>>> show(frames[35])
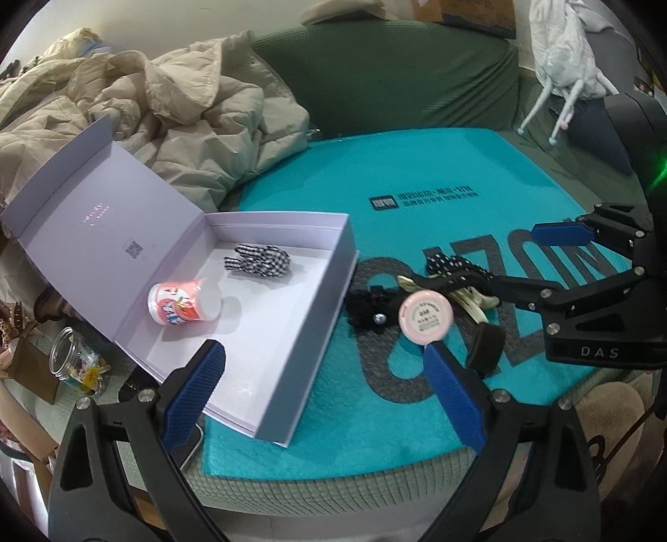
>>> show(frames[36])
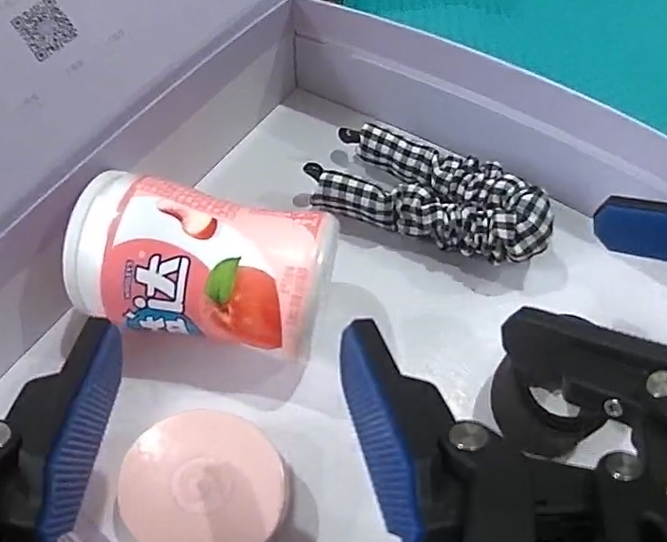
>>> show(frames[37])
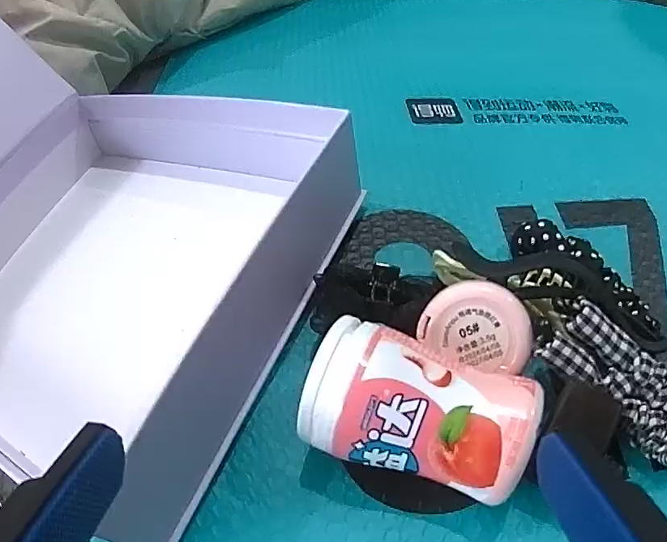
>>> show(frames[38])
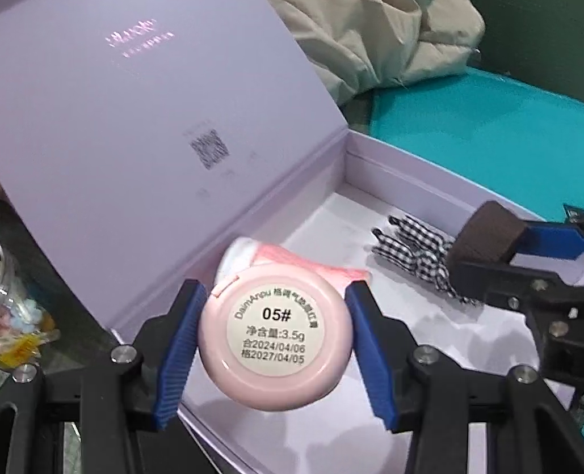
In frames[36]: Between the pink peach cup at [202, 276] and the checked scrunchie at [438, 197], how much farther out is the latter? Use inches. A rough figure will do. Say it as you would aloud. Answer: two inches
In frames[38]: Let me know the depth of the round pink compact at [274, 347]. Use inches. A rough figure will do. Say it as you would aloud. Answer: four inches
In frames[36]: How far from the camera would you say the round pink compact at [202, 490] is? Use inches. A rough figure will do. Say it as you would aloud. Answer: six inches
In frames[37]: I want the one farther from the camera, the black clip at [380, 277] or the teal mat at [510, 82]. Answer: the teal mat
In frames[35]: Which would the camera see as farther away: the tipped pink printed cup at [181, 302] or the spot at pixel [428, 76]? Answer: the spot at pixel [428, 76]
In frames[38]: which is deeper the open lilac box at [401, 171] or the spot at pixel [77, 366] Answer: the open lilac box at [401, 171]
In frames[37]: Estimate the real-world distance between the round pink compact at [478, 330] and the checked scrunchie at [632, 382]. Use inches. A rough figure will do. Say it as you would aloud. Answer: three inches
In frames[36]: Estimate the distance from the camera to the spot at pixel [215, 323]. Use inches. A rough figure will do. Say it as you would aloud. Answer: six inches
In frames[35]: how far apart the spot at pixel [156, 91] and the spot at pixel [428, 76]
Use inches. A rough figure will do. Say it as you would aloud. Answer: twenty-five inches
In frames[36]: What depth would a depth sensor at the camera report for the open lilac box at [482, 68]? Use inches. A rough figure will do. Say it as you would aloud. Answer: eight inches
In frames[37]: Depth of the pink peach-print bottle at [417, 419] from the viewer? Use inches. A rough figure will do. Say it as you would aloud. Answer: six inches
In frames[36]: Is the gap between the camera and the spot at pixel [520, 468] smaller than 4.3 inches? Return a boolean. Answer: true
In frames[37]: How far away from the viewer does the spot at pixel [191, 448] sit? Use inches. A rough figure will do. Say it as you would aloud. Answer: seven inches
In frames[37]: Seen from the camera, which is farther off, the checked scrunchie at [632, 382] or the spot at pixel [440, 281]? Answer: the spot at pixel [440, 281]
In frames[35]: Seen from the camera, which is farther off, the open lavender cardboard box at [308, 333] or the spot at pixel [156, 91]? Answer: the spot at pixel [156, 91]
